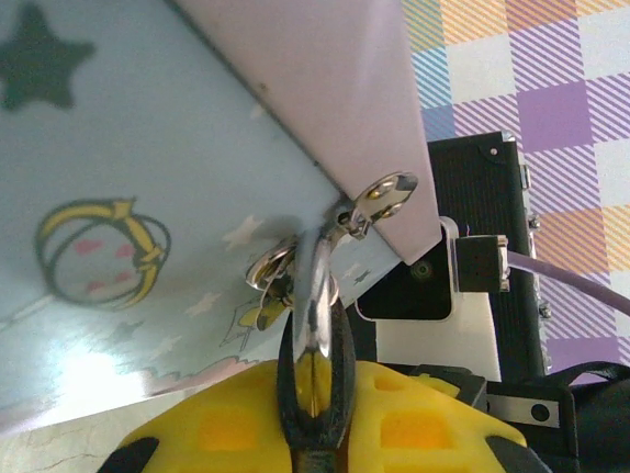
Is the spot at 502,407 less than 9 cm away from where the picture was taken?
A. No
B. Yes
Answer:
A
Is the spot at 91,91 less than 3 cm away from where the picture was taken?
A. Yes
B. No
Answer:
B
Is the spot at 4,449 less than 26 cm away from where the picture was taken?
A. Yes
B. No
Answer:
A
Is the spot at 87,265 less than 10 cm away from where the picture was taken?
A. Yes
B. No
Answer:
A
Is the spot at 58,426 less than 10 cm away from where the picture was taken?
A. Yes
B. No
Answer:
B
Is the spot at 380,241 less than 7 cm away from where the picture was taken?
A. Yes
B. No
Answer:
B
